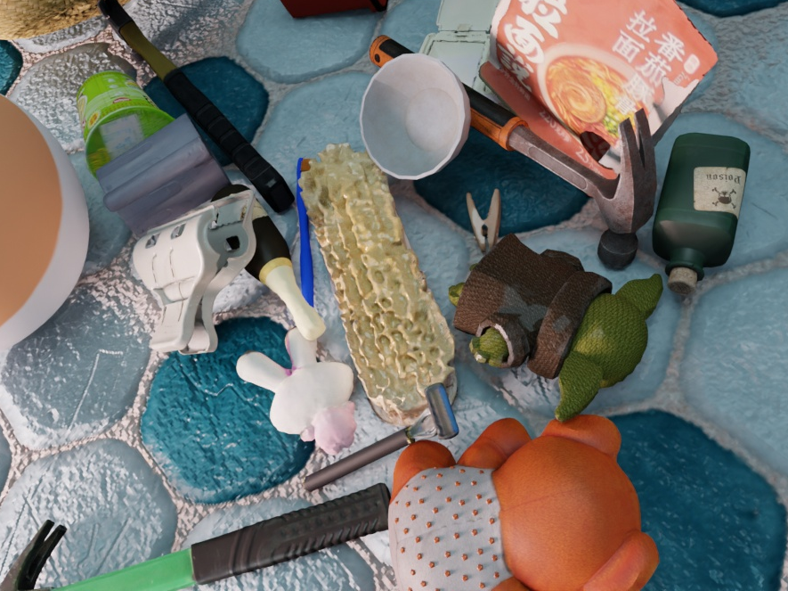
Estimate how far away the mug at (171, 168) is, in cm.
77.7
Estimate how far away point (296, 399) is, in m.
0.65
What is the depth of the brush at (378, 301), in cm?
69.9
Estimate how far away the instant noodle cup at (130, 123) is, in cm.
84.8
